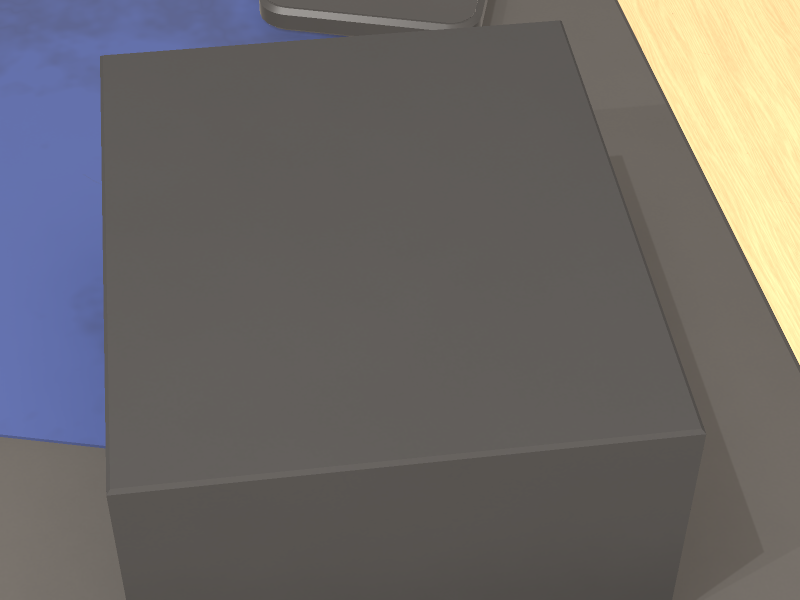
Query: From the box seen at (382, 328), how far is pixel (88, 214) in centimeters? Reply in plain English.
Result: Estimated: 14.2 centimeters.
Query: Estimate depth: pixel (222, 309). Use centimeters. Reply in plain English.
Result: I'd estimate 33.5 centimeters.
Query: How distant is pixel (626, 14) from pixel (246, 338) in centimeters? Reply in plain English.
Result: I get 185.6 centimeters.
